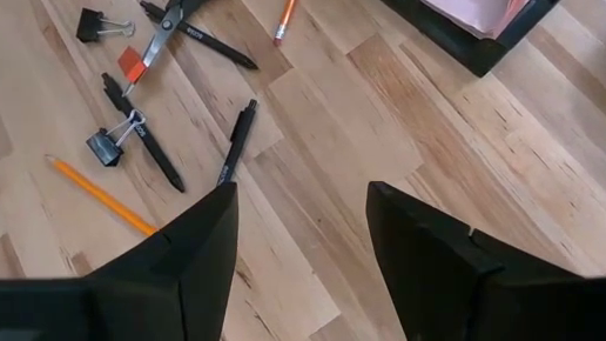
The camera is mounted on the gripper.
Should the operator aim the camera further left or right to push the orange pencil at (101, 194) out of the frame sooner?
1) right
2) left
1
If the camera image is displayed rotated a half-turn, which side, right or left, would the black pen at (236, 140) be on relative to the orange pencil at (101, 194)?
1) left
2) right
1
